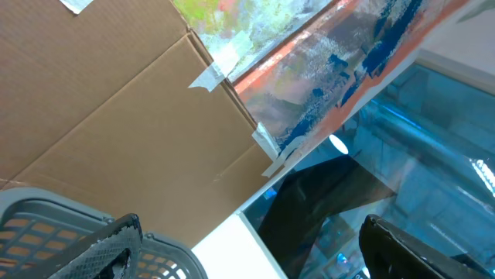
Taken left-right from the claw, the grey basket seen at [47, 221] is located 29 cm left.
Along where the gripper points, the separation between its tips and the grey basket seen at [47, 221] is 20 cm.
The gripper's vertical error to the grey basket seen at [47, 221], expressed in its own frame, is 19 cm down.
